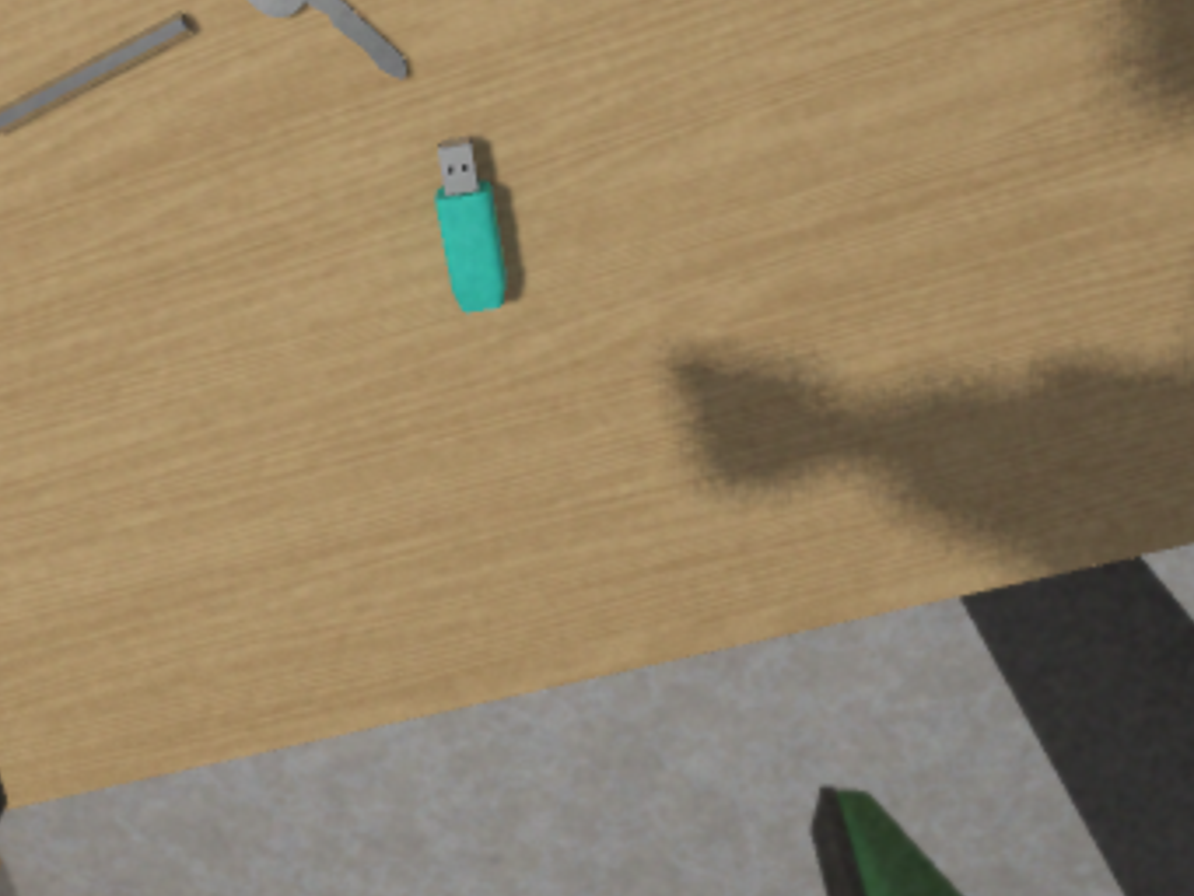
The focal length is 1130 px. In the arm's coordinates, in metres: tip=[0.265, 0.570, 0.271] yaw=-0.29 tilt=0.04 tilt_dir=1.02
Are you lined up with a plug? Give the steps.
Plug: at (470, 229)
Where the gripper would land: (463, 211)
Gap right in the picture ≈ 0.002 m
Gap up in the picture ≈ -0.005 m
Picture right, in the arm's axes = (cos(yaw), sin(yaw)) = (cos(-0.29), sin(-0.29)) = (0.958, -0.286)
Picture up, in the arm's axes = (-sin(yaw), cos(yaw)) = (0.286, 0.958)
Move = gap right × picture right + gap up × picture up = 0.002 × (0.958, -0.286) + (-0.005) × (0.286, 0.958) = (0.000, -0.005) m
New position = tip + move = (0.265, 0.570) + (0.000, -0.005) = (0.265, 0.565) m
Length of the move = √(0.000² + (-0.005)²) = 0.005 m
Lined up (within 0.02 m)? 0.005 < 0.02, so yes
